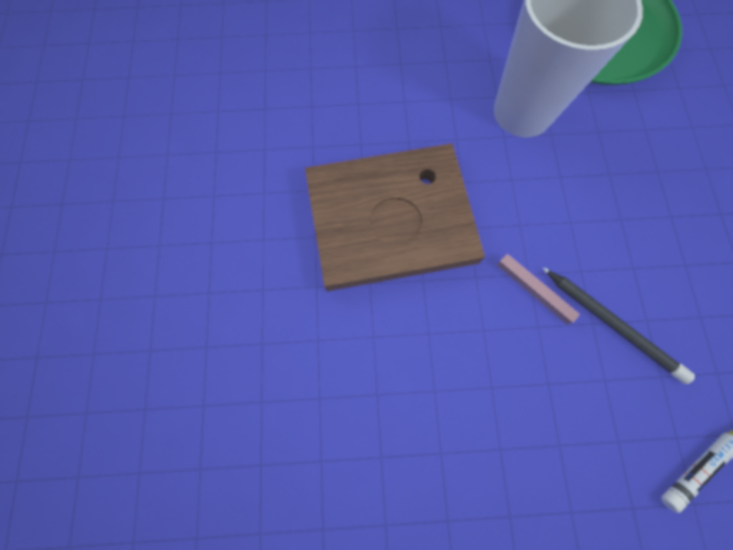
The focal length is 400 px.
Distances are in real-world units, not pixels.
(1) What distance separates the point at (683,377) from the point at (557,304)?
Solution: About 0.104 metres.
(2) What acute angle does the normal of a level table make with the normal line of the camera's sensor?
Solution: About 16 degrees.
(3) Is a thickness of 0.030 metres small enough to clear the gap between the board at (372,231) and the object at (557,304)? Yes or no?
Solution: No.
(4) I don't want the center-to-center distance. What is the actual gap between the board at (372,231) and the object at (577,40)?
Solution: About 0.056 metres.
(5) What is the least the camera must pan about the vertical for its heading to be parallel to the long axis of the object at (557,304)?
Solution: About 46 degrees.
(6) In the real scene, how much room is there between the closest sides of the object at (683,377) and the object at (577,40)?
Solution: About 0.126 metres.
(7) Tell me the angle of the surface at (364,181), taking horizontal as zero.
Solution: About 0 degrees.
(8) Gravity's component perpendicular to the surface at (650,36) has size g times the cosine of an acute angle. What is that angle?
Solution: About 0 degrees.
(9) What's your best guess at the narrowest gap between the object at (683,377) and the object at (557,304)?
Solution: About 0.009 metres.
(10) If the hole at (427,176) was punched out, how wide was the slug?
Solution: About 0.014 metres.
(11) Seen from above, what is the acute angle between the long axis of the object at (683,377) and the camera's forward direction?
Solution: About 49 degrees.
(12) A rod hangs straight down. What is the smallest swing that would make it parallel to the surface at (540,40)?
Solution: About 5 degrees.
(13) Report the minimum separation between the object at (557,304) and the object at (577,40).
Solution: About 0.119 metres.
